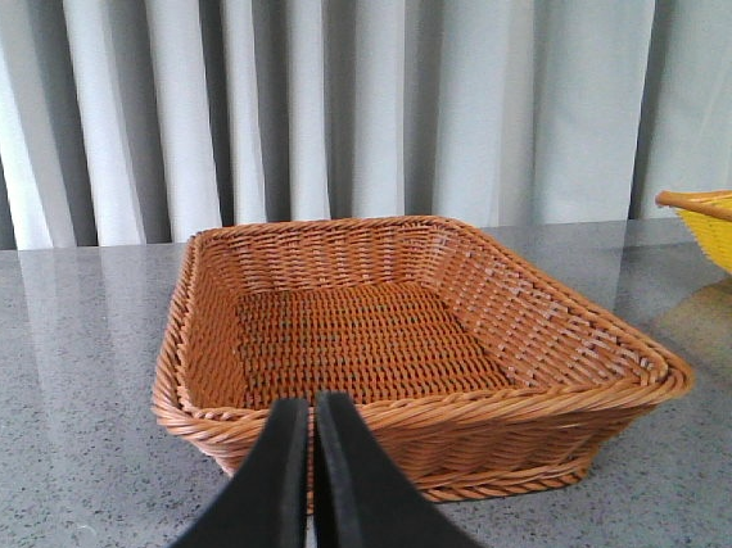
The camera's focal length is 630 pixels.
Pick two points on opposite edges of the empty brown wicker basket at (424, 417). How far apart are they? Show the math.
Physical size ~ 25.1 cm
Edge pixels: (166, 325), (687, 391)
Apparent size = sqrt((687 - 166)**2 + (391 - 325)**2) = 525 px
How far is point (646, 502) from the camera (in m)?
0.299
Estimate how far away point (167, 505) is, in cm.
30.2
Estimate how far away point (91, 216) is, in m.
0.763
